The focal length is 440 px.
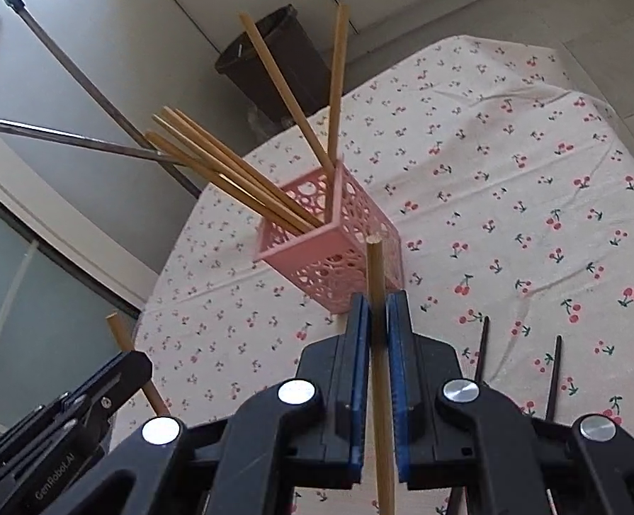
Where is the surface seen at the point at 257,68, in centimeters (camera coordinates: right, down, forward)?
(-15.4, -45.0, 98.2)

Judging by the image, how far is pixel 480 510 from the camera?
0.057m

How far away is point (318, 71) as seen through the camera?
1.057 metres

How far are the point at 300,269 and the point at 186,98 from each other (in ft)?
2.982

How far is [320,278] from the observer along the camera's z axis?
340 mm

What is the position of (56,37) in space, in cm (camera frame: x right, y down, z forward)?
(-57.4, -43.1, 71.9)

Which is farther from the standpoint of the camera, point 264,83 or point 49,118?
point 264,83

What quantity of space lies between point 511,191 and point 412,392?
0.988 ft

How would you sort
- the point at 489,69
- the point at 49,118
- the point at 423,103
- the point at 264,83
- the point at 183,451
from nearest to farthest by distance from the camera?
the point at 183,451 < the point at 489,69 < the point at 423,103 < the point at 49,118 < the point at 264,83

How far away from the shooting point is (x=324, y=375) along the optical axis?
3.71 inches

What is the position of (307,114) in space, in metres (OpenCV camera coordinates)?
(-0.031, -0.366, 1.084)

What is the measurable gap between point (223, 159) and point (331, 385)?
0.285 meters

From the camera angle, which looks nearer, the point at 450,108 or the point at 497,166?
the point at 497,166

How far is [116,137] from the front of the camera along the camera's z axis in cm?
83.4

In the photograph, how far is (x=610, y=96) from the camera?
2.016 feet

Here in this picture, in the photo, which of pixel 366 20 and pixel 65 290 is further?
pixel 366 20

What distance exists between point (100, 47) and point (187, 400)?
0.817 meters

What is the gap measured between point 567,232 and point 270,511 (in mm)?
300

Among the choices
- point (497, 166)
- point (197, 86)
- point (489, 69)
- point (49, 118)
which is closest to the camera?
point (497, 166)

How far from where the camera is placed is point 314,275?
1.109 ft

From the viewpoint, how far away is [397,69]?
0.544 m

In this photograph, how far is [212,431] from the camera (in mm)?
82

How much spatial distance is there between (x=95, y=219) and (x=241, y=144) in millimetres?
568
